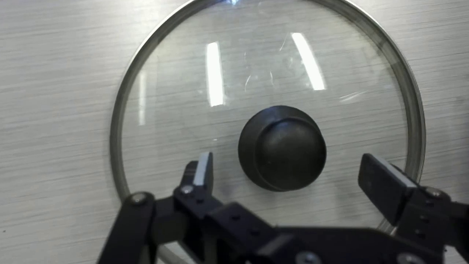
Input: From this photo, how wide is the knob?
Output: 5.8 cm.
